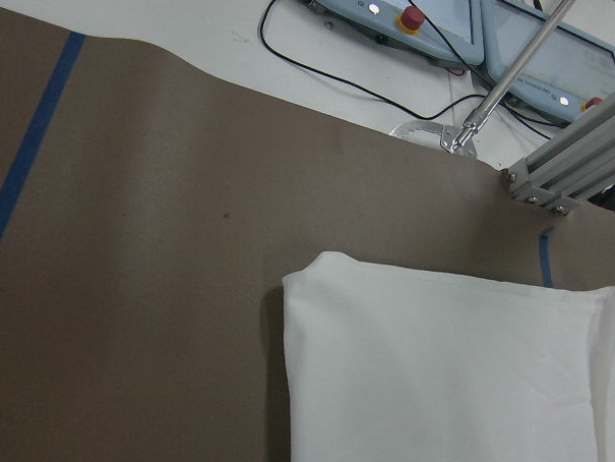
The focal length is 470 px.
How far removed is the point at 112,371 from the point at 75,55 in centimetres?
21.3

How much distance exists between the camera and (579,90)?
72.2 centimetres

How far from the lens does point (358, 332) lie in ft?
1.016

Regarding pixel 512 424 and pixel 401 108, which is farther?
pixel 401 108

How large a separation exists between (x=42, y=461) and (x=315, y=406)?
0.460ft

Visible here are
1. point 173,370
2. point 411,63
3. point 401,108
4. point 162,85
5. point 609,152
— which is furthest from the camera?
point 411,63

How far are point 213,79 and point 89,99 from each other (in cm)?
9.0

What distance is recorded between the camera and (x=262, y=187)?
332mm

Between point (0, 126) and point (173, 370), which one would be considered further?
point (0, 126)

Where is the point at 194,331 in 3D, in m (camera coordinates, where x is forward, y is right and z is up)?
(0.272, -0.065, -0.058)

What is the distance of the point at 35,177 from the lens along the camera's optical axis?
0.906 ft

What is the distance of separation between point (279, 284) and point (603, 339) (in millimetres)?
281

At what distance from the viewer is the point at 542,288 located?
384mm

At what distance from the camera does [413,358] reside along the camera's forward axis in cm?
31.6

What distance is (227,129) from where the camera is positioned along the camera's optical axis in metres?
0.342

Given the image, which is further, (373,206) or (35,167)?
(373,206)

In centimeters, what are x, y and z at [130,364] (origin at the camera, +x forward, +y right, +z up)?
(25.2, -9.4, -7.1)

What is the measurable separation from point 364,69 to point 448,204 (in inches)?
10.87

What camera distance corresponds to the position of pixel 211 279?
0.289 meters

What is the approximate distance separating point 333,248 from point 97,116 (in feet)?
0.588

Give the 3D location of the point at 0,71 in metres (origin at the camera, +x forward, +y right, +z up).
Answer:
(0.297, -0.192, 0.100)

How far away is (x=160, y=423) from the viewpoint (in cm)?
24.5

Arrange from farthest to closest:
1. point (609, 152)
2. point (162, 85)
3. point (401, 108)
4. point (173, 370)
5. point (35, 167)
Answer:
point (401, 108) > point (609, 152) > point (162, 85) > point (35, 167) > point (173, 370)
